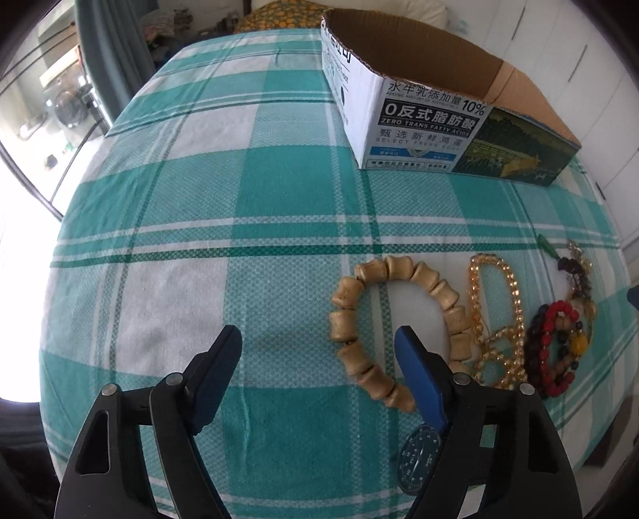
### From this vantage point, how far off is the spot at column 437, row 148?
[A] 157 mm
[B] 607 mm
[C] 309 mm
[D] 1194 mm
[A] 157 mm

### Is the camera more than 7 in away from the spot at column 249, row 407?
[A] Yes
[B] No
[B] No

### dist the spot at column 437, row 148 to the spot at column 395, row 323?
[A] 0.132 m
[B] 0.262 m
[A] 0.132 m

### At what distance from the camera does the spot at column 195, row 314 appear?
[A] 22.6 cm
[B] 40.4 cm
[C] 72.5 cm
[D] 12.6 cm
[D] 12.6 cm

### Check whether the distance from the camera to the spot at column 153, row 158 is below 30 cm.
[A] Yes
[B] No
[A] Yes

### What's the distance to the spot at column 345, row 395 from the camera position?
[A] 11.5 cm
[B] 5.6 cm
[A] 11.5 cm

